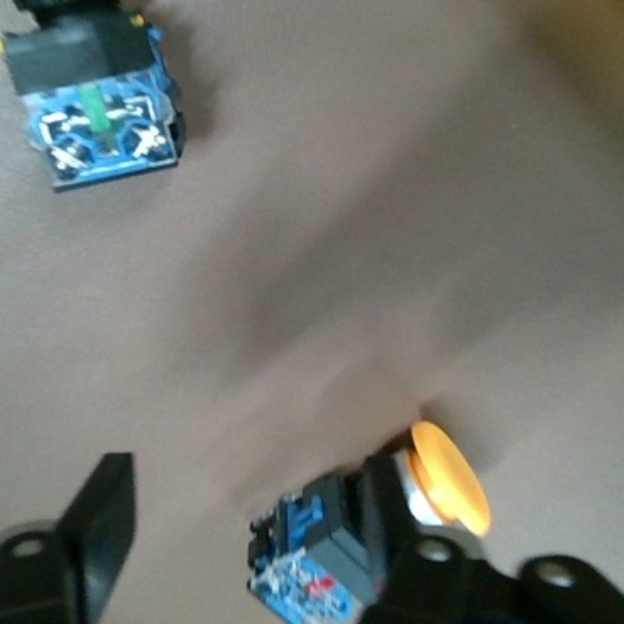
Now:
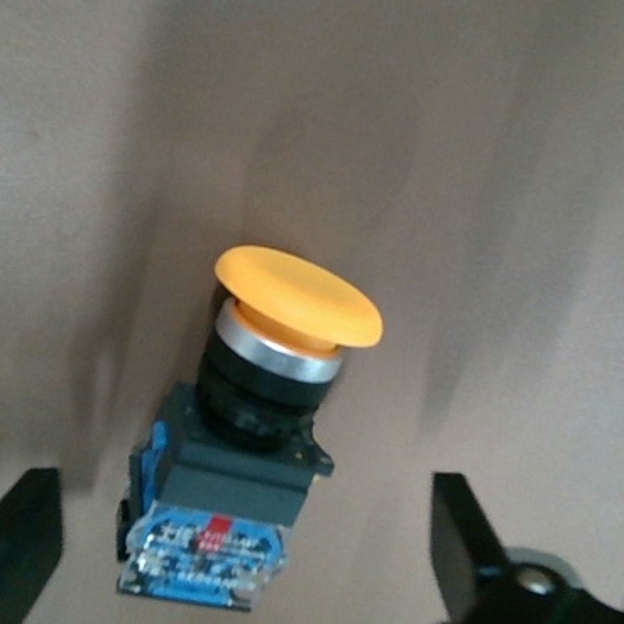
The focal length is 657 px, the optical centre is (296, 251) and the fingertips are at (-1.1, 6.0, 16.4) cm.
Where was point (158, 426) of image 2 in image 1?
[316, 501]
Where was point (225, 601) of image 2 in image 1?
out of view
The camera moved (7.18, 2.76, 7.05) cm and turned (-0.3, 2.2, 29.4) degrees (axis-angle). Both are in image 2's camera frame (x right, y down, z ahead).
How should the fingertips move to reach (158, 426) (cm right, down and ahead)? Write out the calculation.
In image 1: (316, 501)
Lens distortion: small
With the camera's turn undone = (316, 501) rotated by (0.3, -2.2, -29.4) degrees = (410, 461)
Disparity in x = 410 - 158 = 252 px
Pixels from centre = 410 - 296 = 114 px
Depth = (focal length · move right - pixels from centre · move ahead) / disparity = (657 · 7.18 - 114 · 7.05) / 252 = (4717.26 - 803.7) / 252 = 3913.56 / 252 = 15.5 cm
Right of the camera = (x - centre x) · depth / focal length = (158 - 296) · 15.5 / 657 = -3.3 cm
Down from the camera = (y - centre y) · depth / focal length = (426 - 251) · 15.5 / 657 = 4.1 cm
Offset = (right, down, depth) - fingertips = (-3.3, 4.1, 15.5) - (-1.1, 6.0, 16.4) = (-2.2, -1.9, -0.9) cm
Between the fingers? no
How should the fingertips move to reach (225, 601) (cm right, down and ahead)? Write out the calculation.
In image 1: out of view, so can't triangulate
Estimated depth ≈ 14.6 cm
Right of the camera = (x - centre x) · depth / focal length = (225 - 296) · 14.6 / 657 = -1.6 cm
Down from the camera = (y - centre y) · depth / focal length = (601 - 251) · 14.6 / 657 = 7.8 cm
Offset = (right, down, depth) - fingertips = (-1.6, 7.8, 14.6) - (-1.1, 6.0, 16.4) = (-0.5, 1.8, -1.8) cm
Between the fingers? maybe
